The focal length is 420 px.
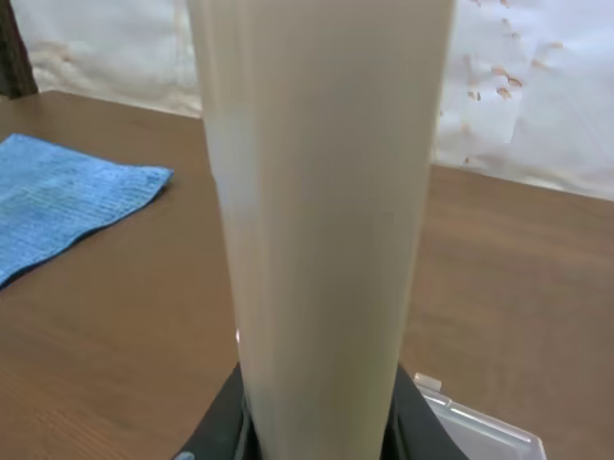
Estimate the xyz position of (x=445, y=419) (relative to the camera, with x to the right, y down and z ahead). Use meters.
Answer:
(0.077, 0.106, 0.229)

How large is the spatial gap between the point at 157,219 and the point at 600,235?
0.420 metres

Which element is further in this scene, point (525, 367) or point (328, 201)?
point (525, 367)

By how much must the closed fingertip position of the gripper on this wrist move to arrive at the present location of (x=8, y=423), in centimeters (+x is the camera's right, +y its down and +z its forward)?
(-16.9, 7.3, 13.7)

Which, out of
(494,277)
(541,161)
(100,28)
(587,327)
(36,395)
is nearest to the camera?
(36,395)

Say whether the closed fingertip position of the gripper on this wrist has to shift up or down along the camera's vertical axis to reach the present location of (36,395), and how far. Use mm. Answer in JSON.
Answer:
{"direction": "down", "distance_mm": 63}

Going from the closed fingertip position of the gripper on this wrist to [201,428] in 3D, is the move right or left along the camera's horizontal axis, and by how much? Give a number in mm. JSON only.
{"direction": "left", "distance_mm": 20}

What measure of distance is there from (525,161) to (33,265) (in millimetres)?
496

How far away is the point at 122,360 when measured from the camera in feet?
0.884

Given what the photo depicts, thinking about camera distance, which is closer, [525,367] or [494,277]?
[525,367]

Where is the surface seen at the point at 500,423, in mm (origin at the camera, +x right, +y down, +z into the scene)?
(108, 108, 229)

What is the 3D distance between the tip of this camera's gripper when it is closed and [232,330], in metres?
0.203

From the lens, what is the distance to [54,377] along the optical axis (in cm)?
25.9

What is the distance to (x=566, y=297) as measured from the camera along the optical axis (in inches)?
12.32

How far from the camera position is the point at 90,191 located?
455mm

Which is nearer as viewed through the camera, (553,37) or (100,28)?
(553,37)

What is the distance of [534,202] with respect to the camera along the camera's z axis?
1.419 feet

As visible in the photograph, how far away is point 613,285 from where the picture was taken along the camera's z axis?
323 mm

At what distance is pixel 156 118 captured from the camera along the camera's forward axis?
0.667 metres

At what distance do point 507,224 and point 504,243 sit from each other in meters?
0.035

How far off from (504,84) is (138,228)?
0.401m

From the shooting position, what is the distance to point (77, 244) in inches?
14.85

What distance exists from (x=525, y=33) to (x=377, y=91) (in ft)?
1.510

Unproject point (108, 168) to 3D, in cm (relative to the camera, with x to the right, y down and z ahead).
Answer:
(-23.8, -7.4, 50.4)

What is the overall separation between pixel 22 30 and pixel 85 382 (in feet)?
2.622

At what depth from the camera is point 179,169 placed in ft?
1.665

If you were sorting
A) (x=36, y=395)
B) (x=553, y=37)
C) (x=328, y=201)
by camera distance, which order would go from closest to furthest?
1. (x=328, y=201)
2. (x=36, y=395)
3. (x=553, y=37)
